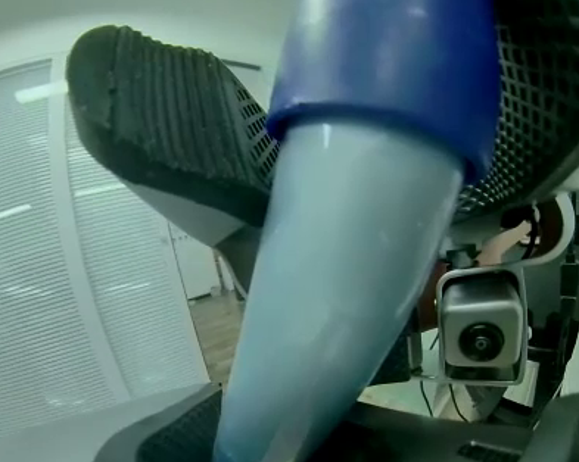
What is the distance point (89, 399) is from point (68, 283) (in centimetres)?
64.0

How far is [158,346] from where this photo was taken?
931 millimetres

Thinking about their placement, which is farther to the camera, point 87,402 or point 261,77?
point 261,77

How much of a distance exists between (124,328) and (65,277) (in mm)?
399

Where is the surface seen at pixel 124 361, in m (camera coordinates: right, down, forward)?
(-0.828, 0.652, 0.802)

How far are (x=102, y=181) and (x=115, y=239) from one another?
0.315 metres

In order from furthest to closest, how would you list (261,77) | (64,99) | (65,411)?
(261,77)
(64,99)
(65,411)

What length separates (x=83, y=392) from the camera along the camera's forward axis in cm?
62.1

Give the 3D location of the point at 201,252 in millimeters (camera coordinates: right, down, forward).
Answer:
(-1838, 415, 4394)

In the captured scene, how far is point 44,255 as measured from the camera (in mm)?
660

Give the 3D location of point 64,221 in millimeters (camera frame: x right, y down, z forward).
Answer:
(-1060, -101, 744)

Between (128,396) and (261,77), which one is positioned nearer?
(128,396)

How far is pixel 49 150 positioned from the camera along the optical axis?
72.6 centimetres

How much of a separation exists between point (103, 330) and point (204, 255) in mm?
3762

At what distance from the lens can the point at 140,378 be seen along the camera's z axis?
83.1cm

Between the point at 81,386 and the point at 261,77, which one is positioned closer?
the point at 81,386

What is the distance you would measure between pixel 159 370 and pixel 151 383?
95 mm

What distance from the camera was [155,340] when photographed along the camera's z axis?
0.928 meters

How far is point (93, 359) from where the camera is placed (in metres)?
0.704

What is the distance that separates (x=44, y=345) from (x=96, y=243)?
1.946 feet

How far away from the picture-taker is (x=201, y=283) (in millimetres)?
4258

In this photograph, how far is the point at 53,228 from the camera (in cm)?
70.7

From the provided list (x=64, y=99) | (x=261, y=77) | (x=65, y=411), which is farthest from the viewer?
(x=261, y=77)
